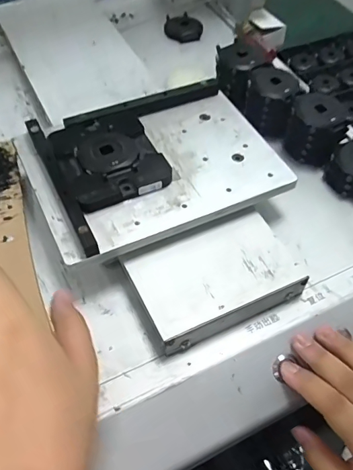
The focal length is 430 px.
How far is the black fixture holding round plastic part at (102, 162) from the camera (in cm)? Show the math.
Edge pixels: (69, 189), (165, 157)
Real span: about 8.3 cm
Span in pixels = sqrt((165 - 69)^2 + (189 - 157)^2) = 101 px
Depth = focal length * real span / span in pixels = 430 * 8.3 / 101 = 35.3 cm
